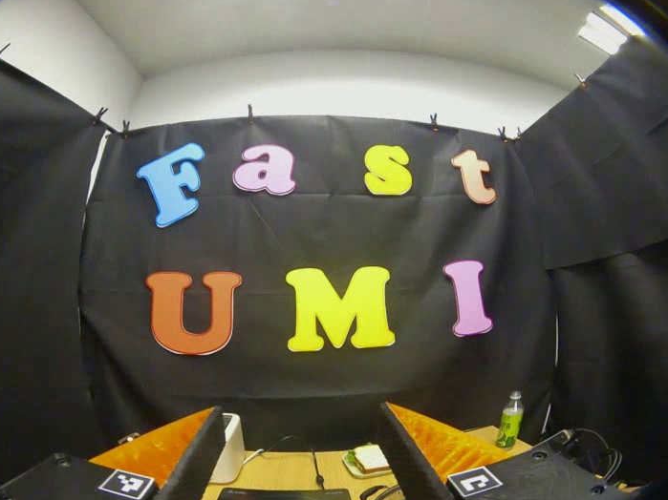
The range from the camera to the surface at (500, 165) is 1.086 meters.
Relative to the camera, the surface at (418, 124) sits at a depth of 1.109 meters.
In this photo, of the surface at (272, 72) and the surface at (417, 210), the one closer to the camera is the surface at (417, 210).
The z-distance from the camera to the surface at (376, 61) is 1.587 meters.
From the look of it, the surface at (398, 62) is 1.568 meters from the camera.
The surface at (54, 256) lies at roughly 0.639 meters from the camera.
